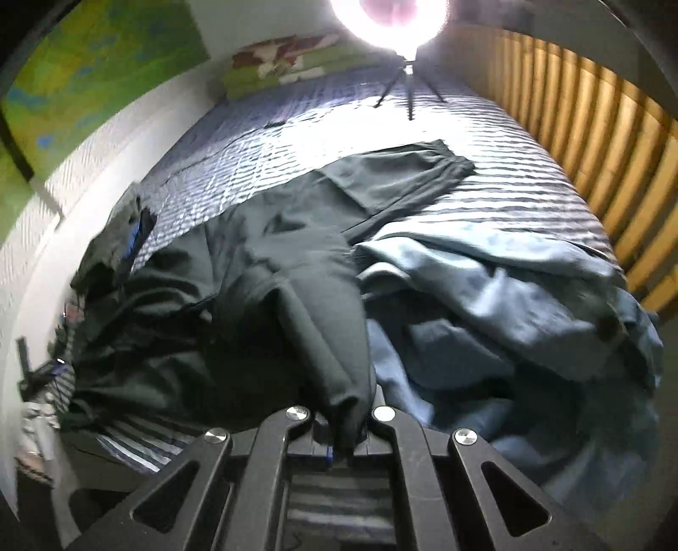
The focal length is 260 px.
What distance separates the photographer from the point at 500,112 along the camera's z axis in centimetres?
47.1

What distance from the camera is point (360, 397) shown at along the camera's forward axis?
8.4 centimetres

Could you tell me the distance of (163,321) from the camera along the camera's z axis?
0.332m

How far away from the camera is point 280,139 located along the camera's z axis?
578 millimetres

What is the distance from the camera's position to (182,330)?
32.1cm

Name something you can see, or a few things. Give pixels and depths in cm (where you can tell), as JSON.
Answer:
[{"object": "ring light", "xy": [388, 25]}, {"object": "bed", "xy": [487, 140], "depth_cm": 40.5}, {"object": "dark green pants", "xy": [263, 271]}, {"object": "pale blue garment", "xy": [500, 305], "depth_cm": 17.0}]

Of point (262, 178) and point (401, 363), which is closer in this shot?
point (401, 363)

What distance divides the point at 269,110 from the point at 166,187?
18.82 inches

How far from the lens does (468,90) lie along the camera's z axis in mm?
581

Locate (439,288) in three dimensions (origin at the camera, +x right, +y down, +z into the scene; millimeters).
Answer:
(77, -3, 193)

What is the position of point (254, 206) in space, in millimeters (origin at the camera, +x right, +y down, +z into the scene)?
(-152, -154, 429)

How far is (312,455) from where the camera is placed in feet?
0.212

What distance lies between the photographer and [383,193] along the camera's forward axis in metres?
0.365

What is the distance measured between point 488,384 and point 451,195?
285mm

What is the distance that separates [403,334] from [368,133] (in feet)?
1.552

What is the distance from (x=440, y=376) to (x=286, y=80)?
152.5 cm

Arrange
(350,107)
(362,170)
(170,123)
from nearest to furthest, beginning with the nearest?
(362,170)
(350,107)
(170,123)

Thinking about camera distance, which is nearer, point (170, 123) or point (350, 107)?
point (350, 107)
